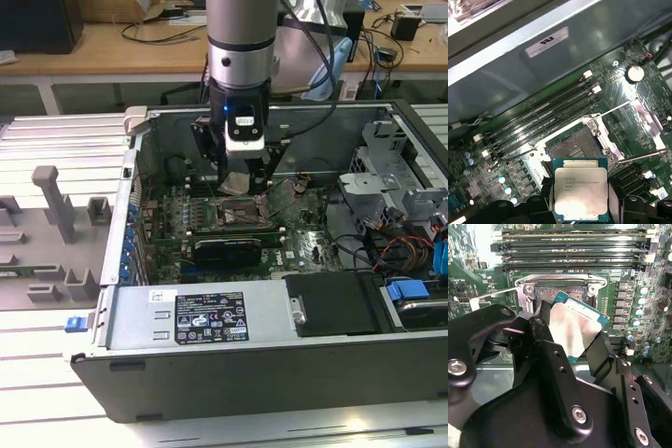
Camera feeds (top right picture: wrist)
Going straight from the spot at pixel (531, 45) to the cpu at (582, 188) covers 113mm.
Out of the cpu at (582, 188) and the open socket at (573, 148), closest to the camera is the cpu.
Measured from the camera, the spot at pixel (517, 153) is 232mm away.
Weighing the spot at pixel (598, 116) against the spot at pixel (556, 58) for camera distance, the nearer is the spot at pixel (556, 58).
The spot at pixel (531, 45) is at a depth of 114mm.
